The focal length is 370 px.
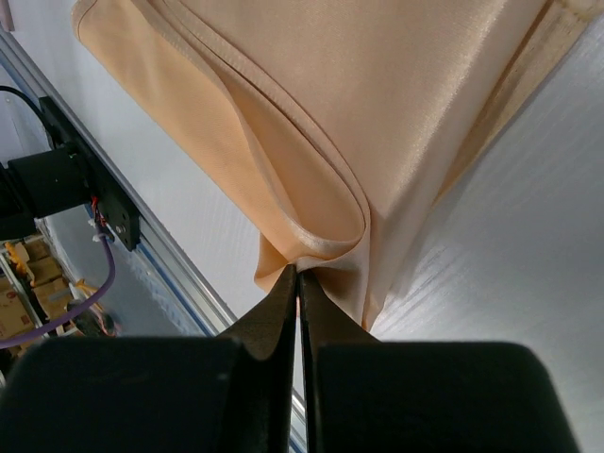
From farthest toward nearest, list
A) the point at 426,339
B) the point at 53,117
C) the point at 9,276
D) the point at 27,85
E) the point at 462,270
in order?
1. the point at 9,276
2. the point at 27,85
3. the point at 53,117
4. the point at 426,339
5. the point at 462,270

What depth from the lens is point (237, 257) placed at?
0.249 metres

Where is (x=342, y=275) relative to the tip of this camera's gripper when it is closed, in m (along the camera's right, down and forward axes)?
(0.018, 0.001, -0.005)

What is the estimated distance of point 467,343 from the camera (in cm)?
3.3

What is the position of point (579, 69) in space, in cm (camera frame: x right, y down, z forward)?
(6.5, -3.7, 8.6)

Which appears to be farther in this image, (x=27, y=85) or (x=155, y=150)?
(x=27, y=85)

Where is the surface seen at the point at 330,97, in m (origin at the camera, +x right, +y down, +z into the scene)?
(0.010, -0.049, 0.140)

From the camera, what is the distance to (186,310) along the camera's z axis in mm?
358

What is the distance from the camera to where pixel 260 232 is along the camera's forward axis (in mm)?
185

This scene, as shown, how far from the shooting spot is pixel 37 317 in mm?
3171

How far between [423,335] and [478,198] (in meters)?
0.069

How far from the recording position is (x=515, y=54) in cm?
9.3

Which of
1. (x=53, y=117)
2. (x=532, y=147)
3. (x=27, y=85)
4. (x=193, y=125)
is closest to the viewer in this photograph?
(x=532, y=147)

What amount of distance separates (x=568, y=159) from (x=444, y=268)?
55 millimetres

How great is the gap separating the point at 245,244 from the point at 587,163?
0.180 m

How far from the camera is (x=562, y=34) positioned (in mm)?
85

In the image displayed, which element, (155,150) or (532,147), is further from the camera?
(155,150)

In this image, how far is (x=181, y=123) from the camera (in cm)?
20.4

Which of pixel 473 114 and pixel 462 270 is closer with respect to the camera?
pixel 473 114

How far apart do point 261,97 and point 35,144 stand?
21.96 inches

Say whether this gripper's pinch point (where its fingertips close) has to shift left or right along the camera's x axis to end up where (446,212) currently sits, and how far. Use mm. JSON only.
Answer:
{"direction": "right", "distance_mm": 52}

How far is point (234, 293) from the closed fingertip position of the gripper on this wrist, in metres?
0.139

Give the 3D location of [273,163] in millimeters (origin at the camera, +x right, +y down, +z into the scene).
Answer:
(-13, -28, 165)

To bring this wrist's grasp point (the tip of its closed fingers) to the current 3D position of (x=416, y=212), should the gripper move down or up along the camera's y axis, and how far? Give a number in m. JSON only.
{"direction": "up", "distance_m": 0.023}

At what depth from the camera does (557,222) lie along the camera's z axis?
103 mm

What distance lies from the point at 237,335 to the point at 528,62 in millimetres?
96

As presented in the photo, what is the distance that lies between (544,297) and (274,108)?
0.405 feet
